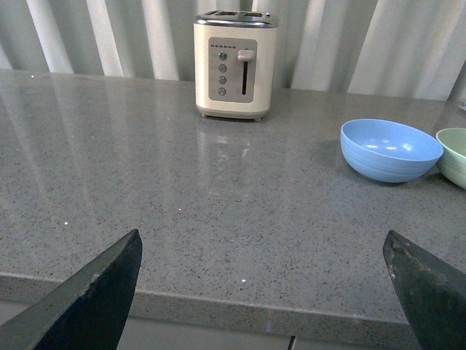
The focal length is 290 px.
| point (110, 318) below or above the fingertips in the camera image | below |
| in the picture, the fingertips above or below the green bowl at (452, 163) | below |
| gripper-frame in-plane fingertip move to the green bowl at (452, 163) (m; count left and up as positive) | -0.284, -0.104 |
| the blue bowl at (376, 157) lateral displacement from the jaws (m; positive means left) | -0.170 |
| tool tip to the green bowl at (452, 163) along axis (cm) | 26.4 |
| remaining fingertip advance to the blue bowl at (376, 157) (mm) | 249 |
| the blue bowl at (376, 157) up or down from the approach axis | down |
